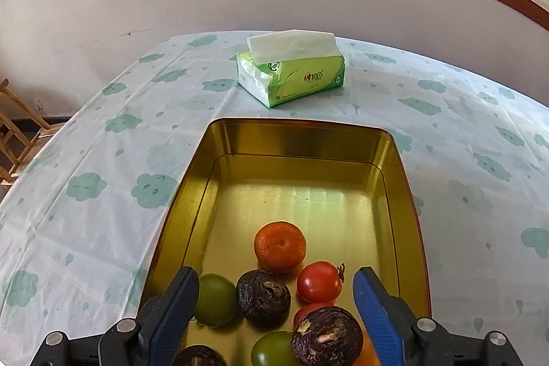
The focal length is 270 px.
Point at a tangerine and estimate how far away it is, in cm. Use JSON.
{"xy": [279, 247], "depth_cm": 18.8}
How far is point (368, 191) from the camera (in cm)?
25.3
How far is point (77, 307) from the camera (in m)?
0.18
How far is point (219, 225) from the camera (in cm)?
23.2
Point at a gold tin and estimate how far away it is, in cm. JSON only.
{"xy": [407, 209], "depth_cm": 19.1}
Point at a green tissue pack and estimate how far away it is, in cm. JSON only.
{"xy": [290, 74], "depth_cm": 32.0}
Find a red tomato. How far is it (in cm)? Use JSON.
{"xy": [319, 282], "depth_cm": 17.4}
